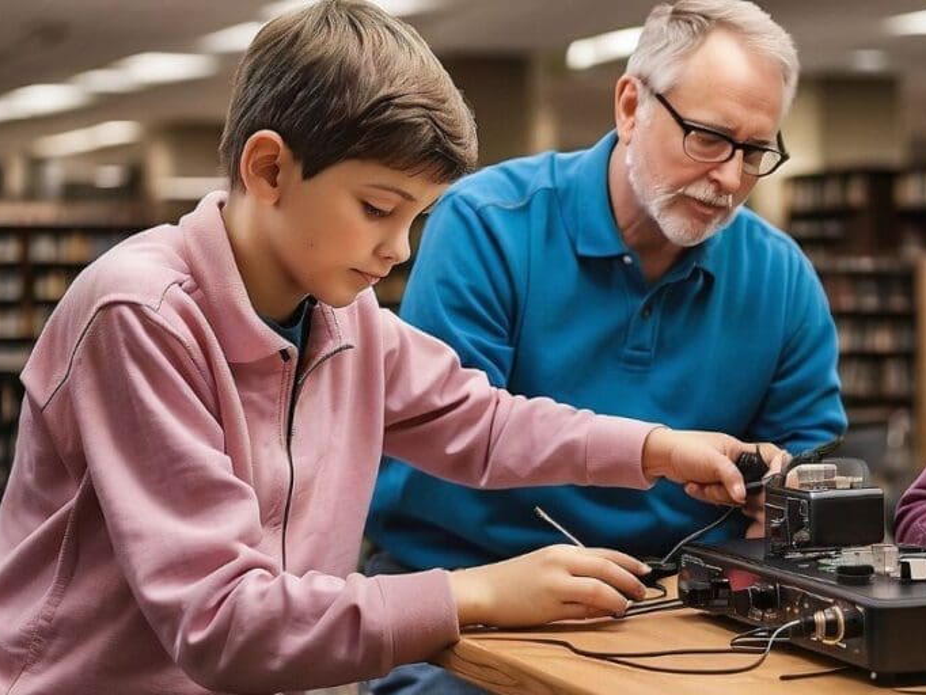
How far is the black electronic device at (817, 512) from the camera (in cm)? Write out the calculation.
Opposite edges: (763, 506), (886, 506)
Actual size ≈ 11.6 cm
Apparent size = 886 − 763 = 123 px
Focal length ≈ 1530 px
Distance = focal length × actual size ÷ apparent size = 1530 × 11.6 ÷ 123 = 144.3 cm
